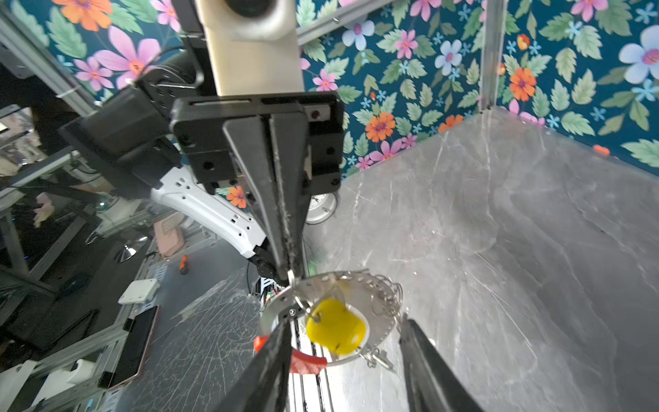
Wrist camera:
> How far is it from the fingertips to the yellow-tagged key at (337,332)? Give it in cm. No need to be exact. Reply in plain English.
From the fingertips, the distance to the yellow-tagged key at (337,332) comes to 2 centimetres.
